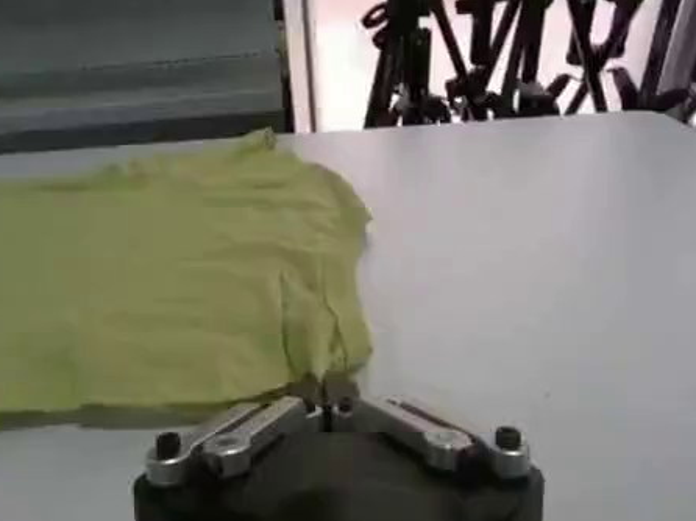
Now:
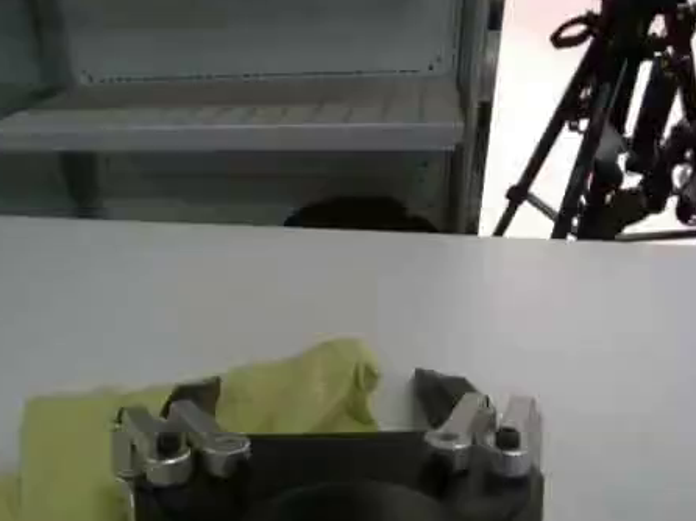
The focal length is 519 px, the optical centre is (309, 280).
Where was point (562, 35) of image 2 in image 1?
[372, 17]
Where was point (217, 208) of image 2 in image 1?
hidden
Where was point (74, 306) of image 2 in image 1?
out of view
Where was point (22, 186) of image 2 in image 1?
out of view
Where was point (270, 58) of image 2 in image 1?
[143, 49]
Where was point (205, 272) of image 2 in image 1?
[61, 169]
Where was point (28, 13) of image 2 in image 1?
out of view
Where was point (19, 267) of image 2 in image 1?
out of view
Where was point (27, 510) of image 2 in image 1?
out of view
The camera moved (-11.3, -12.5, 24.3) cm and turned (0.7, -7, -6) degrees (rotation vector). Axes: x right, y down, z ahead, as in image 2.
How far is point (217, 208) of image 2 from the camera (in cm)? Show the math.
In image 1: hidden, so can't triangulate
Depth: about 126.2 cm
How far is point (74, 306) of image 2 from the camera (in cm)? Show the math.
In image 1: out of view, so can't triangulate
Depth: about 29.2 cm
